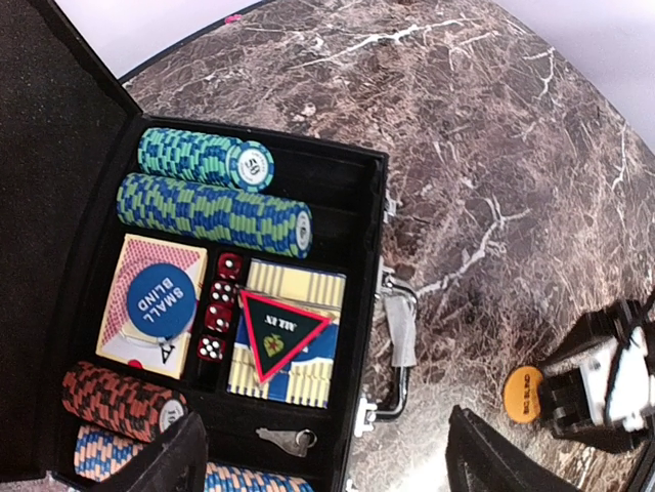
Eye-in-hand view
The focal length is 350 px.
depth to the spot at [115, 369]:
202 millimeters
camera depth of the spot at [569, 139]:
356 millimeters
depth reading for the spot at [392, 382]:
244 millimeters
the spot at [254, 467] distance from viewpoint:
195 millimeters
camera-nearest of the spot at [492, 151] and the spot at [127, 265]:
the spot at [127, 265]
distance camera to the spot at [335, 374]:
220 millimeters
